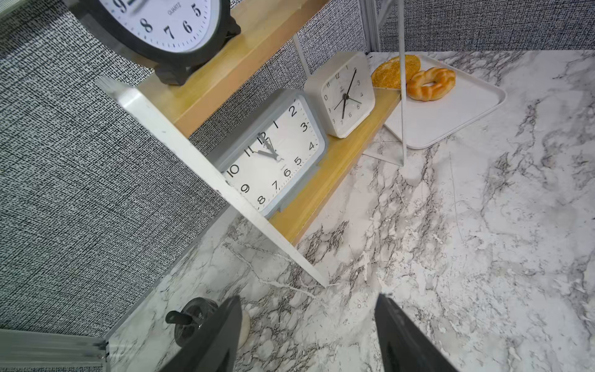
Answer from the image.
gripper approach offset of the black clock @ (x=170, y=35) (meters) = 0.135
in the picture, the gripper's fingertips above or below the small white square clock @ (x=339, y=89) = below
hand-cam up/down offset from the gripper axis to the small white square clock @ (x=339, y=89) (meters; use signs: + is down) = -0.074
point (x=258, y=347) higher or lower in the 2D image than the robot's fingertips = lower
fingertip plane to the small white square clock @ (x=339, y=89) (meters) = 0.241
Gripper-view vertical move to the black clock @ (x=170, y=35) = up
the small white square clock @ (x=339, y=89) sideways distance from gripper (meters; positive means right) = 0.047
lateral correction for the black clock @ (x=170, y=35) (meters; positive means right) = -0.106
